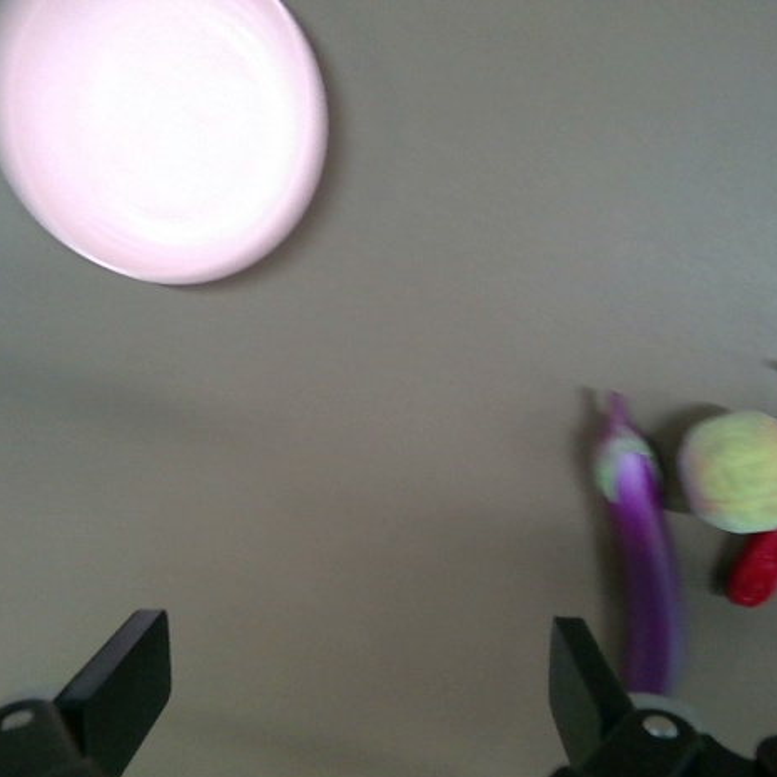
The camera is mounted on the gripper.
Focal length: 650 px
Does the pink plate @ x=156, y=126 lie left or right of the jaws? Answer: left
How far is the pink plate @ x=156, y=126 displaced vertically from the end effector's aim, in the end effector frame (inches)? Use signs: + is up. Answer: 8.6
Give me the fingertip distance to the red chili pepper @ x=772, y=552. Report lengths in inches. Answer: 15.1
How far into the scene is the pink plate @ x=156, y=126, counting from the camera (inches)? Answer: 16.0
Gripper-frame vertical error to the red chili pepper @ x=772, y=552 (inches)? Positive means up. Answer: -2.4
